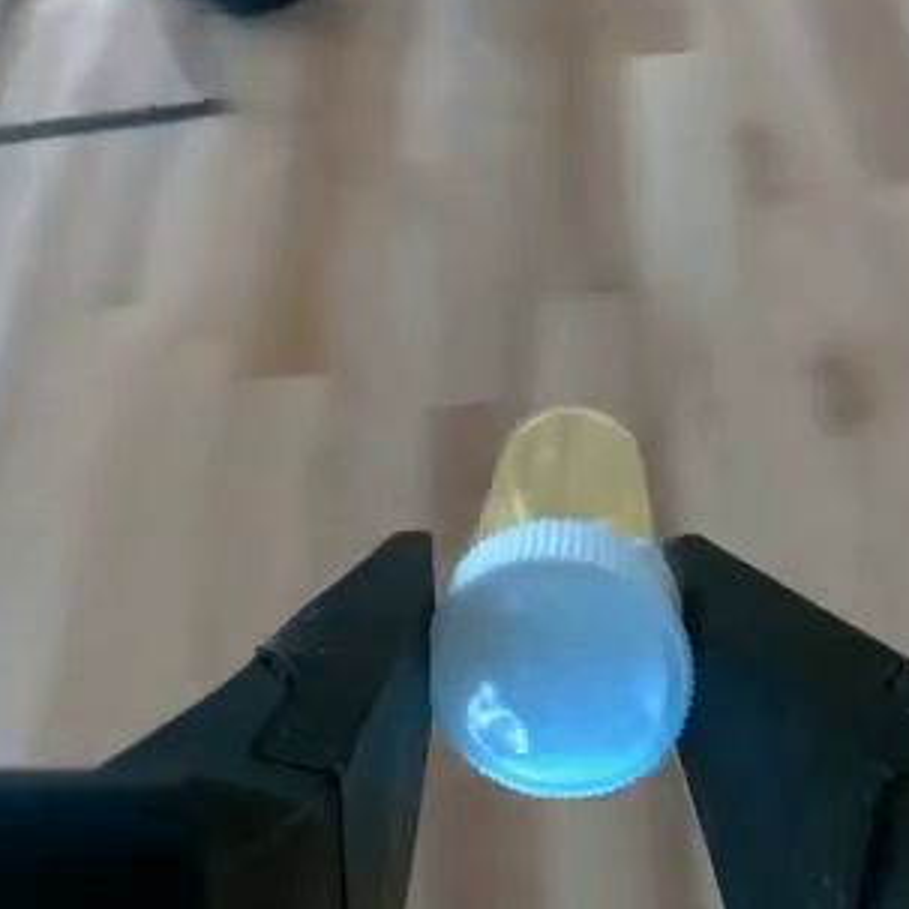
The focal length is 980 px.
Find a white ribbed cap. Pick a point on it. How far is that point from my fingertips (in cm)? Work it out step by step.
Where the fingertips would meet: pixel (565, 583), depth ~ 11.0 cm
White ribbed cap: pixel (565, 670), depth ~ 8.9 cm
Ahead = object depth - fingertip depth = 8.9 - 11.0 = -2.1 cm
Right of the fingertips ~ -0.2 cm
Down from the fingertips ~ 0.4 cm
Total distance = sqrt(ahead**2 + right**2 + down**2) = sqrt((-2.1)**2 + (-0.2)**2 + 0.4**2) = 2.1 cm
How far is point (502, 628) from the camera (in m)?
0.089
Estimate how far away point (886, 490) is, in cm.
32.6
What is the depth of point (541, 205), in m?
0.424
